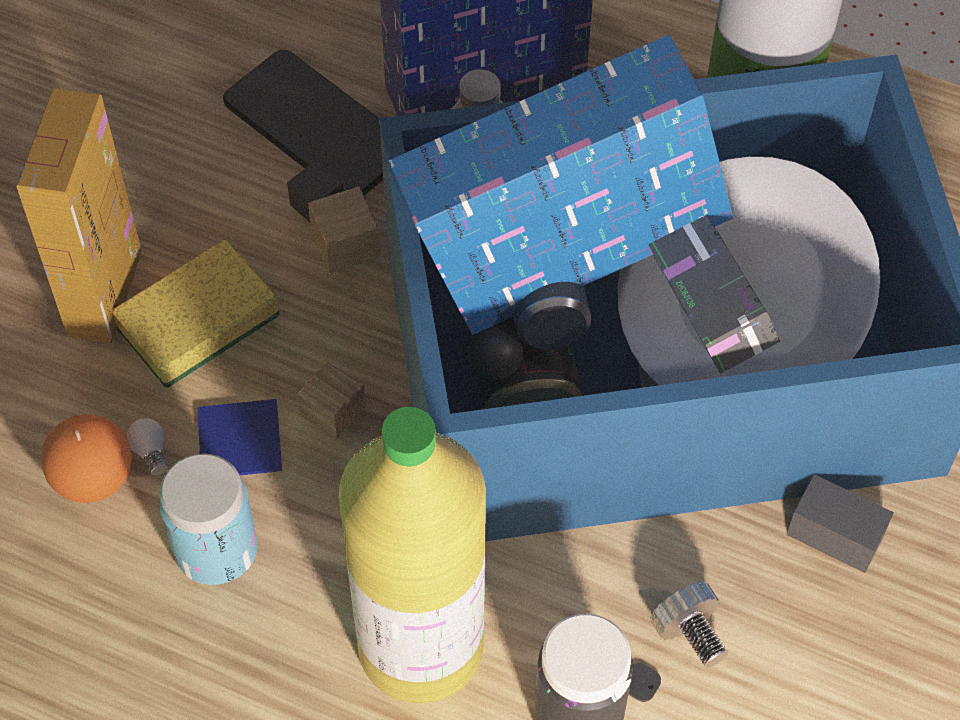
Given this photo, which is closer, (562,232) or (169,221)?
(562,232)

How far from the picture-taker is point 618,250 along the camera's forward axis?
1345 millimetres

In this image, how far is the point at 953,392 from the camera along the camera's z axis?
4.329 ft

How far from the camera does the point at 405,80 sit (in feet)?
5.00

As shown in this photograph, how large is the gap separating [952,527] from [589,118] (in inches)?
16.59

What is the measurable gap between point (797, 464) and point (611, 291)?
22.1 cm

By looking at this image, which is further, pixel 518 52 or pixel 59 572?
pixel 518 52

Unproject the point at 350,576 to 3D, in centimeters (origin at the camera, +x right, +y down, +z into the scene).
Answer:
(-8.1, 13.6, 122.6)

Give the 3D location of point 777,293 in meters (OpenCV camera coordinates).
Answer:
(0.213, -0.048, 1.396)

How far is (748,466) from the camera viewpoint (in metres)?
1.37

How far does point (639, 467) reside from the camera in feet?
4.40

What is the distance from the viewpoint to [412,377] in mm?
1410

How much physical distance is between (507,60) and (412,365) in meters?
0.30

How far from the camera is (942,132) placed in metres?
1.59

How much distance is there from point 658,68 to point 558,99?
0.07 m

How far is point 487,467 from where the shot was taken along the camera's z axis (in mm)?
1306

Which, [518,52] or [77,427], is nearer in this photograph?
[77,427]
